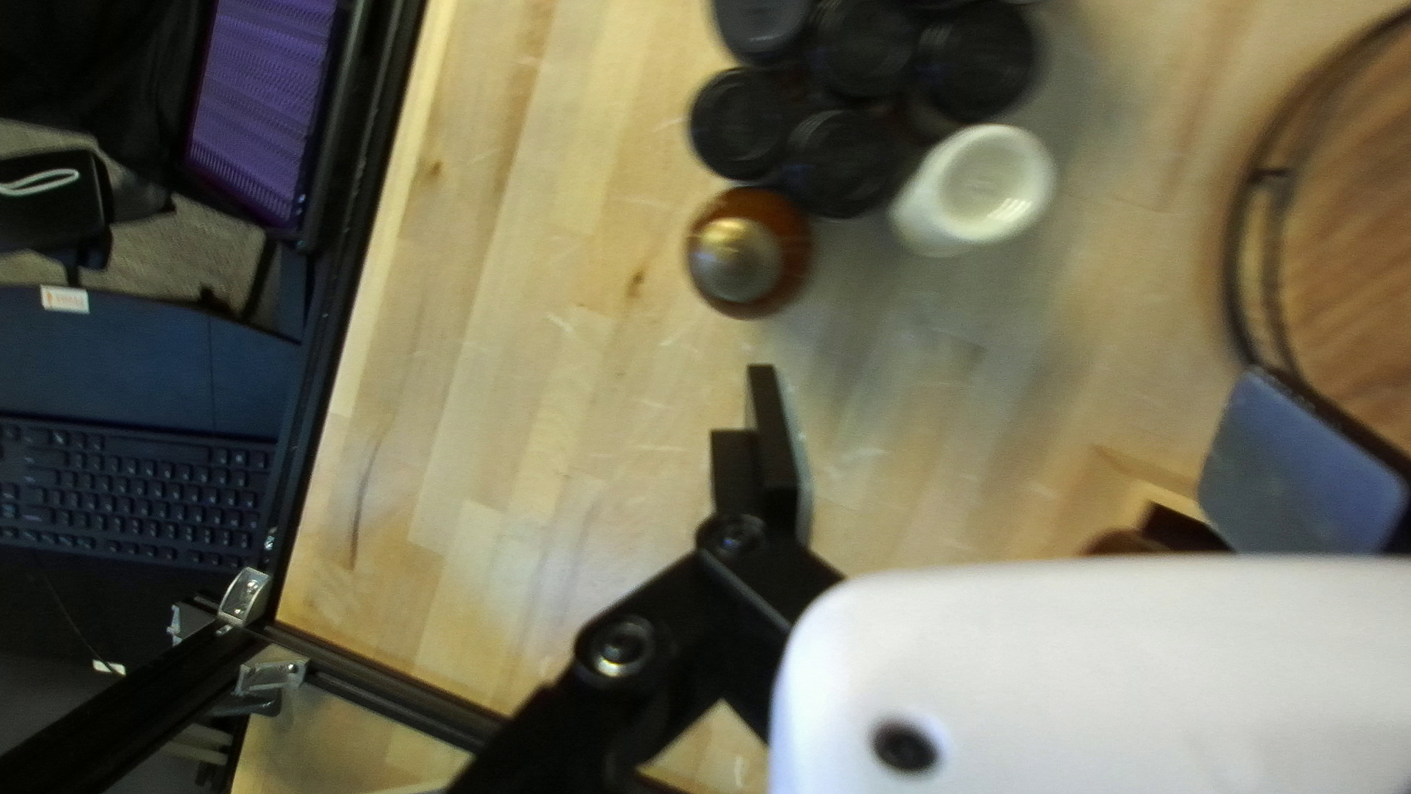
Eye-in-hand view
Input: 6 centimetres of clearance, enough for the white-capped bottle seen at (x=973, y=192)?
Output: yes
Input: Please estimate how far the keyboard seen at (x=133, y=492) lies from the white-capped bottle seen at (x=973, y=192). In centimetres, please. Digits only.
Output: 79.8
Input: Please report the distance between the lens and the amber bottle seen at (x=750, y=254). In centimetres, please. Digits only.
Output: 27.7
